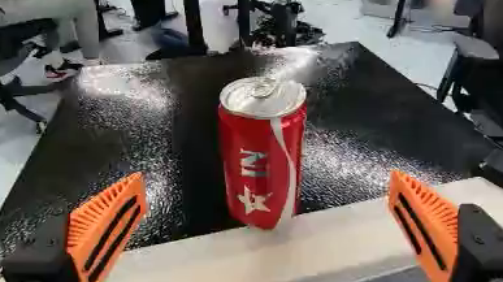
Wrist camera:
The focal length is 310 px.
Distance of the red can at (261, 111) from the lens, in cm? 18.1 cm
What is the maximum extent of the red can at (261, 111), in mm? 107 mm
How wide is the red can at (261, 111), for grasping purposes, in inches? 2.0 in
